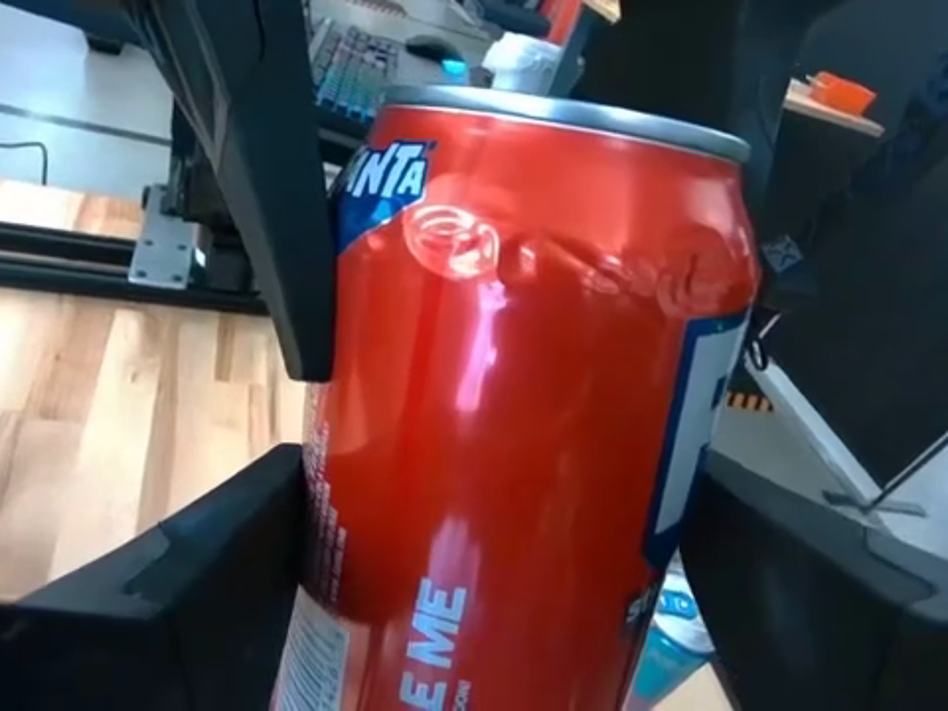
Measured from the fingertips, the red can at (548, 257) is 2 inches away.
